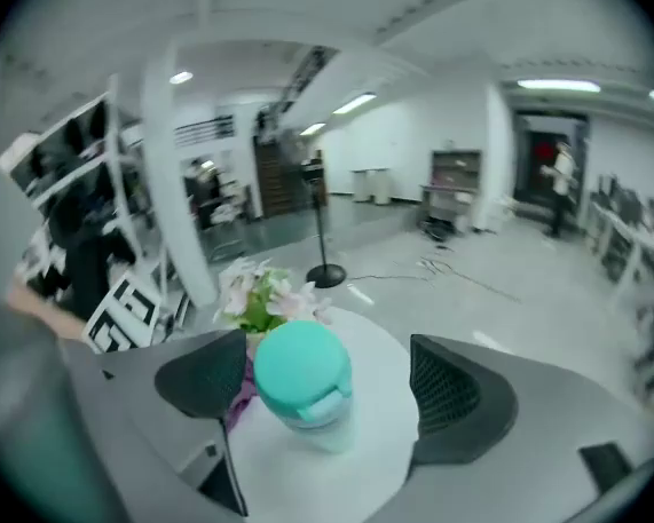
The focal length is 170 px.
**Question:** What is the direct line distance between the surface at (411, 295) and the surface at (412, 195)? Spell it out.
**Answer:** Two hundred fifty-six centimetres

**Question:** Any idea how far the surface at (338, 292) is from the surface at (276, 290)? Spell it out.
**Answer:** One hundred thirty-two centimetres

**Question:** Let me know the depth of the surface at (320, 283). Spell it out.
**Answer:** One hundred sixty-seven centimetres

